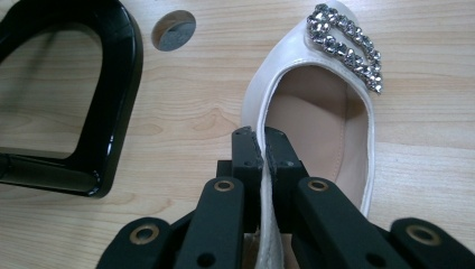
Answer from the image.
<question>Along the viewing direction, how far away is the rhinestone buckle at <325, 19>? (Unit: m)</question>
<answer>0.123 m.</answer>
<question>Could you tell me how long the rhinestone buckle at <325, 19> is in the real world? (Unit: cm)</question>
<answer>5.0 cm.</answer>
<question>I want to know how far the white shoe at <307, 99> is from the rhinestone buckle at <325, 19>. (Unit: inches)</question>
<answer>2.1 in.</answer>
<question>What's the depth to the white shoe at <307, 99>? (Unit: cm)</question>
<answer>16.5 cm.</answer>
